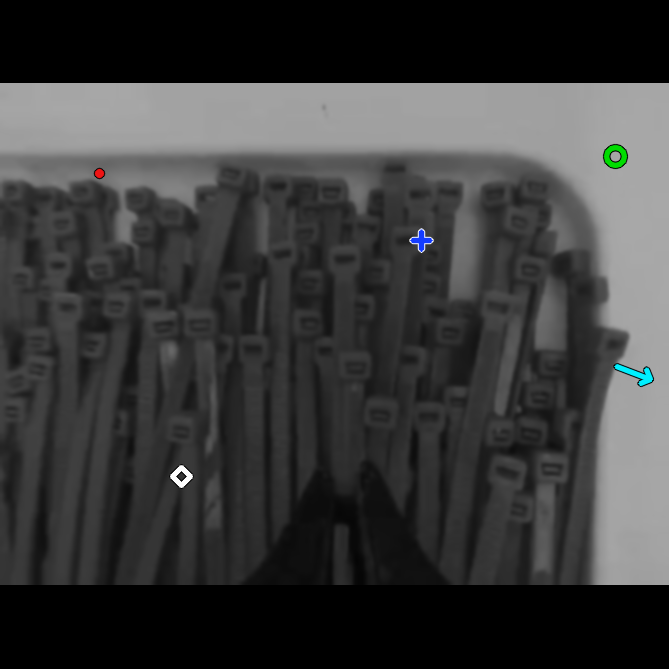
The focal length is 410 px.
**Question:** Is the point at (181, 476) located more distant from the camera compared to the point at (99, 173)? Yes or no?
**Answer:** No

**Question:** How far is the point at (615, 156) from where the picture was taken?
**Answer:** 5.4 inches

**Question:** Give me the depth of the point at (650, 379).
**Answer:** 5.1 inches

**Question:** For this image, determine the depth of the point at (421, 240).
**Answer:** 4.9 inches

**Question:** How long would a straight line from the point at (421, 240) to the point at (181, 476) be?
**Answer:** 4.0 inches

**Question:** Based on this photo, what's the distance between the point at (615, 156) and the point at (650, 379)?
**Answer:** 3.0 inches

